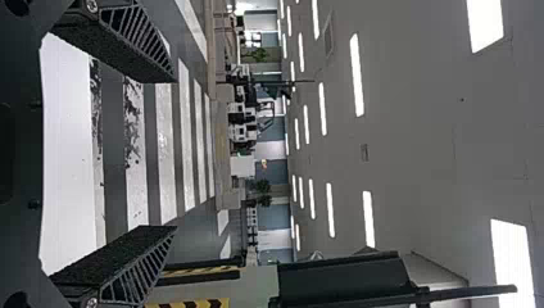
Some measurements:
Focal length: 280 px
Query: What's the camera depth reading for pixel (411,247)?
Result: 3.05 m.
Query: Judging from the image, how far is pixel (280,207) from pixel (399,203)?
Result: 12.27 m.
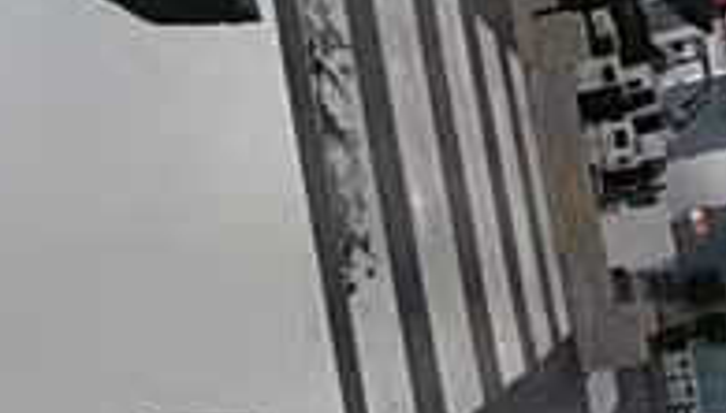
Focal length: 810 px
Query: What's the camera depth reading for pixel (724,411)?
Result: 12.82 m.
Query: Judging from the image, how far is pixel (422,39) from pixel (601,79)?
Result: 5.72 m.
